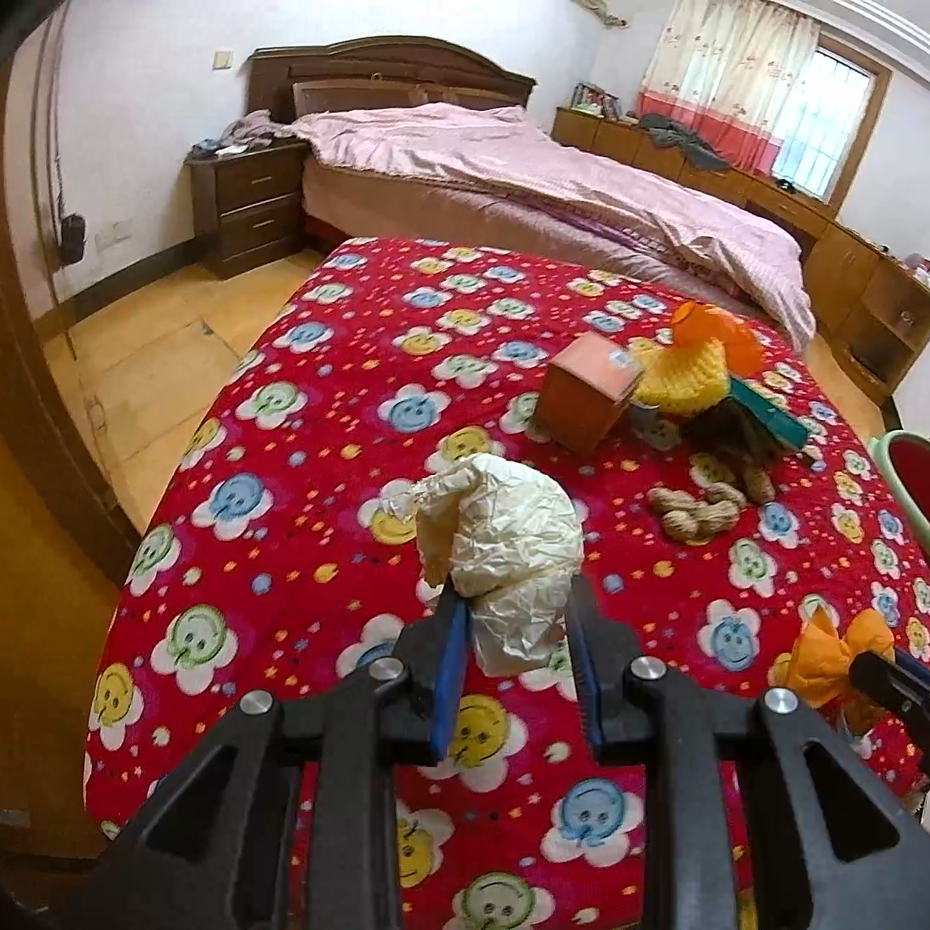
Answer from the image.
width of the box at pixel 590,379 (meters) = 0.07
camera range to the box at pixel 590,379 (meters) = 0.23
